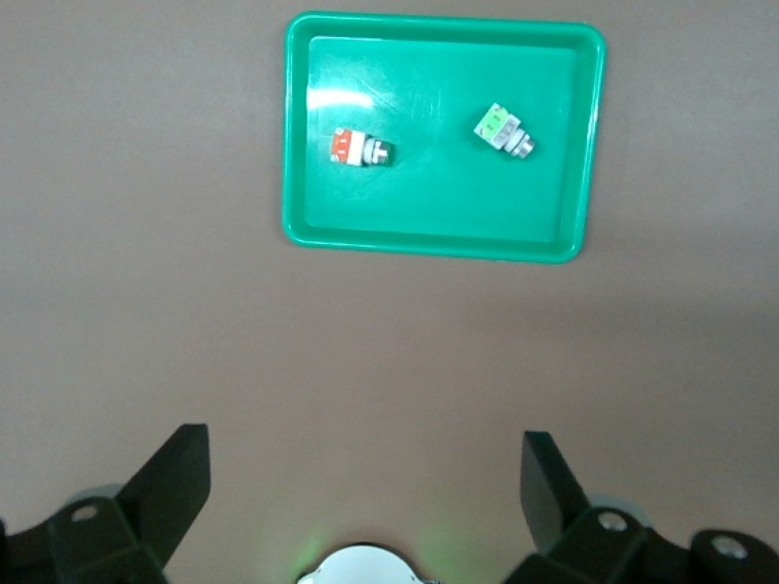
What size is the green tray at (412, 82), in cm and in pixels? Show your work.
True size ~ 33.6 cm
Opposite edges: (284, 129), (593, 144)
Size in pixels = sqrt((593 - 284)**2 + (144 - 129)**2) = 309 px
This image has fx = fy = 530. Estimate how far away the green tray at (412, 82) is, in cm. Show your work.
Distance from the camera = focal length * true size / size in pixels = 530 * 33.6 / 309 = 57.6 cm
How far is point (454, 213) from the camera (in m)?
0.614
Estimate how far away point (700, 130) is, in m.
0.580
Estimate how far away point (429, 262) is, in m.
0.627
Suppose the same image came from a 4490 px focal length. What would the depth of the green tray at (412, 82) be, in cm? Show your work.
Distance from the camera = focal length * true size / size in pixels = 4490 * 33.6 / 309 = 488.2 cm
